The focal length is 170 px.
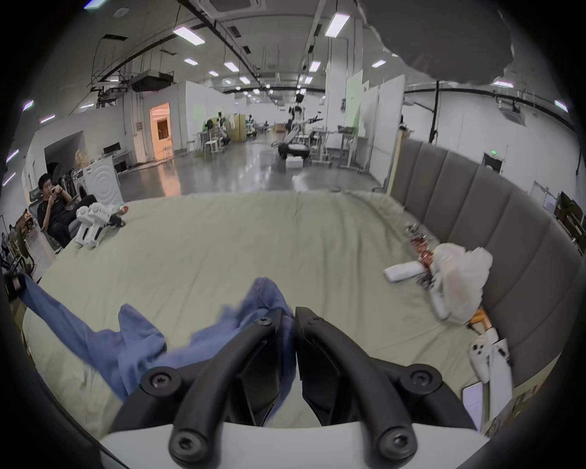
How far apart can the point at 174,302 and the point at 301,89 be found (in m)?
7.18

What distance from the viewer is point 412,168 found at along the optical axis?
0.65m

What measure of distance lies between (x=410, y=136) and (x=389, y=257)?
688 millimetres

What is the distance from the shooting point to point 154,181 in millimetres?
2915

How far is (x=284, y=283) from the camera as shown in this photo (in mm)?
401

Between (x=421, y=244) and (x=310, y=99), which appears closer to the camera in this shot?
(x=421, y=244)

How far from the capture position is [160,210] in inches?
27.05

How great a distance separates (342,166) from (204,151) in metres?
3.93

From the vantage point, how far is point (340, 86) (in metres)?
3.79

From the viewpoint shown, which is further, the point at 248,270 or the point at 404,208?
the point at 404,208

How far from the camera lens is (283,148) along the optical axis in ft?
11.32

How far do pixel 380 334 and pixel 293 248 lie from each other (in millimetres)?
325

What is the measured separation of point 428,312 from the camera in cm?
31.7

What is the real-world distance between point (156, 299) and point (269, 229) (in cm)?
40.5

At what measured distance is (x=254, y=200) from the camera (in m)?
0.77

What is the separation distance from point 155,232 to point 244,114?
6511 millimetres

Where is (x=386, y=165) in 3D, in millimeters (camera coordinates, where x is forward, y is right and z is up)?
(2204, 1378, 1039)

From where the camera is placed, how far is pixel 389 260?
18.25 inches

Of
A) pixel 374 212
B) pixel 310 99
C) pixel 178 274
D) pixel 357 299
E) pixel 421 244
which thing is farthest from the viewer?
pixel 310 99

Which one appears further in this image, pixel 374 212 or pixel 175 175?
pixel 175 175

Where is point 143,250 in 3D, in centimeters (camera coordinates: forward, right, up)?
(45.7, -52.4, -5.4)

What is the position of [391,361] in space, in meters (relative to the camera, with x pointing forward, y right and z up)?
(0.240, 0.190, -0.243)

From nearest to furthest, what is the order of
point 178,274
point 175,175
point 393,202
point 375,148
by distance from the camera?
point 178,274
point 393,202
point 375,148
point 175,175
